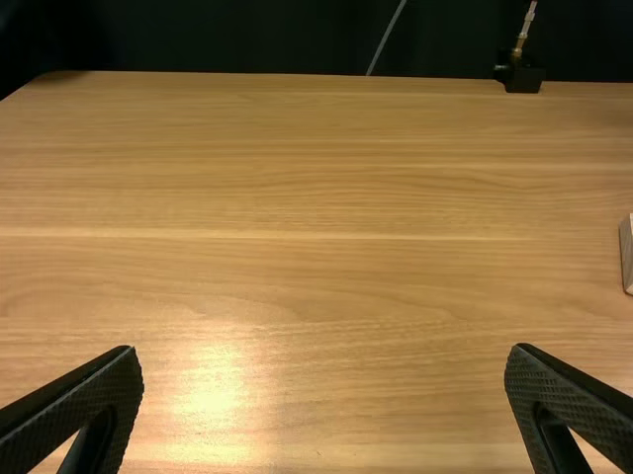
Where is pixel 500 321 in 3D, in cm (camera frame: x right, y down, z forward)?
(12.0, 5.7, 25.4)

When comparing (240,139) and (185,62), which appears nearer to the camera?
(240,139)

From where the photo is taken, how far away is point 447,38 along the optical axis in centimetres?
57.2

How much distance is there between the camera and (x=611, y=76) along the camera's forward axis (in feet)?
1.978

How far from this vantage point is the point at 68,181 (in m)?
0.362

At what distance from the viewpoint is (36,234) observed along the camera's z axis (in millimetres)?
307

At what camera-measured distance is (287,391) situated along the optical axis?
0.216 m

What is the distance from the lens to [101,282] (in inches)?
10.69

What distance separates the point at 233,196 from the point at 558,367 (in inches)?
12.20

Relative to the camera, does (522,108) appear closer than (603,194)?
No

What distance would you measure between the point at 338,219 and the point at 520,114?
0.321m

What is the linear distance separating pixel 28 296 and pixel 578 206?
1.467 ft

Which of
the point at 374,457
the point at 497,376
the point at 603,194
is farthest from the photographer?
the point at 603,194

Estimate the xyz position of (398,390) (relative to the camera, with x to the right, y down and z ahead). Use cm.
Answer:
(4.4, 8.8, 21.8)

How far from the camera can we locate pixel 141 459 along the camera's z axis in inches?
7.42

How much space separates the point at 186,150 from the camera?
40.6 centimetres

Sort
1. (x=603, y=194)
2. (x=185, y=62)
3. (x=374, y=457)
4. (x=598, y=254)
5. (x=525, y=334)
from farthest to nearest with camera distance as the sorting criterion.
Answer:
(x=185, y=62), (x=603, y=194), (x=598, y=254), (x=525, y=334), (x=374, y=457)

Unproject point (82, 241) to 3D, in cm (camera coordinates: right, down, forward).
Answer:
(-18.7, 0.5, 30.2)

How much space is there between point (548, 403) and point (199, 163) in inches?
14.74

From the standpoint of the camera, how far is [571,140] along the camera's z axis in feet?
1.443

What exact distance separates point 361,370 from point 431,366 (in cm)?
4.2

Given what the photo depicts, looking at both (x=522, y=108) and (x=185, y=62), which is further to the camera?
(x=185, y=62)

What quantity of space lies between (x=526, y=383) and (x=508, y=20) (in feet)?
2.086
